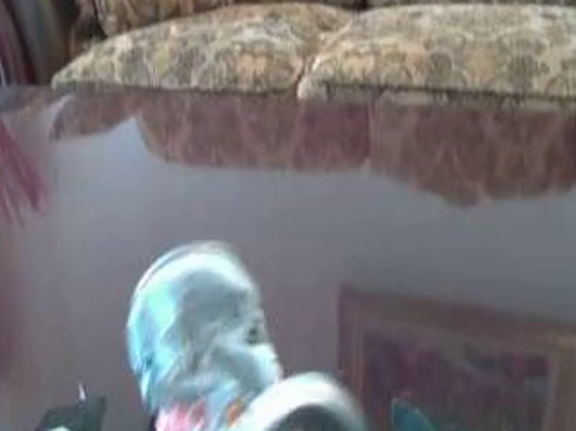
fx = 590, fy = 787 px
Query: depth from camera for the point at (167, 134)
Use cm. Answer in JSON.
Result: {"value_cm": 58.0}
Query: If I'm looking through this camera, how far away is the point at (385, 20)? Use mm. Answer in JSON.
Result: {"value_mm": 1290}
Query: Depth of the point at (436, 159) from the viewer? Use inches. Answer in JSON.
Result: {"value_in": 20.3}
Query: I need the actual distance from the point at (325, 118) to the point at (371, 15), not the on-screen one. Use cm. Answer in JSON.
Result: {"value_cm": 88.6}
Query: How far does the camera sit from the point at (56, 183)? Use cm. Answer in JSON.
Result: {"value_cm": 48.5}
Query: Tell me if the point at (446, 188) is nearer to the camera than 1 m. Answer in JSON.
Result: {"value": true}
